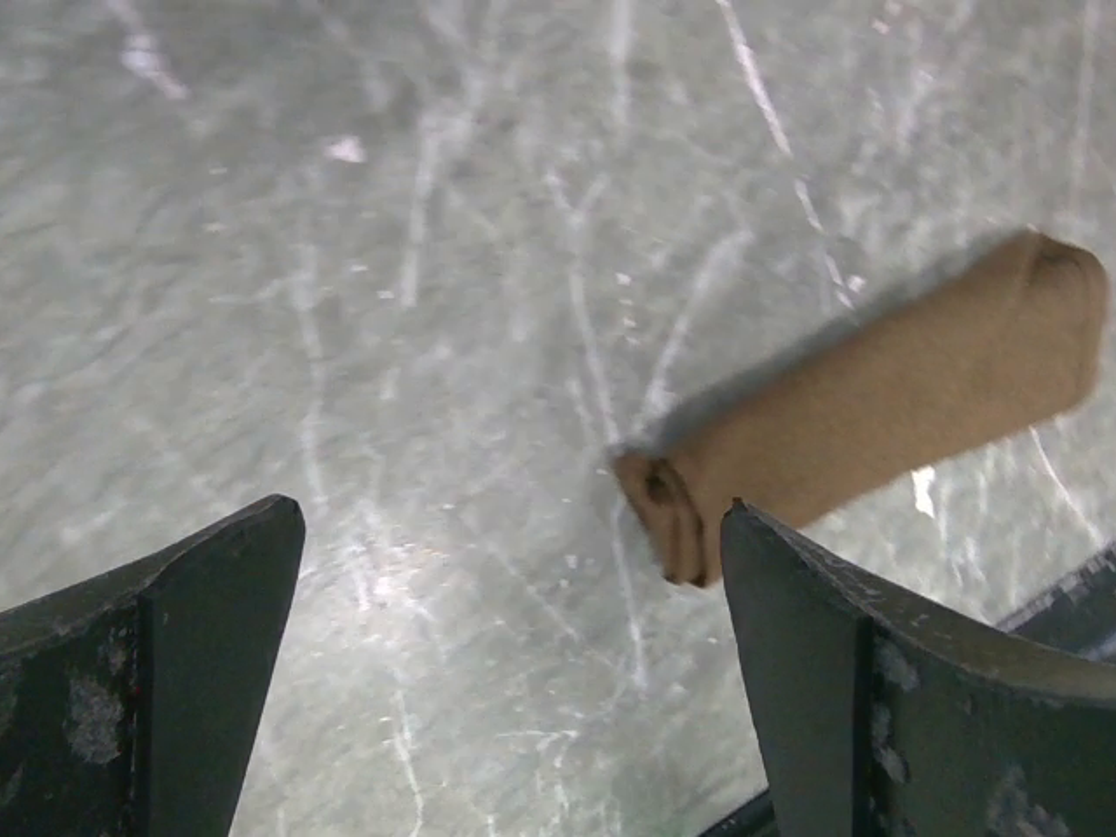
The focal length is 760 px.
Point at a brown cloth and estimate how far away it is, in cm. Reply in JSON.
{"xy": [968, 367], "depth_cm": 38.3}
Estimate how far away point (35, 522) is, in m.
0.322
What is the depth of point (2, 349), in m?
0.302
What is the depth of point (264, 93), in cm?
30.2
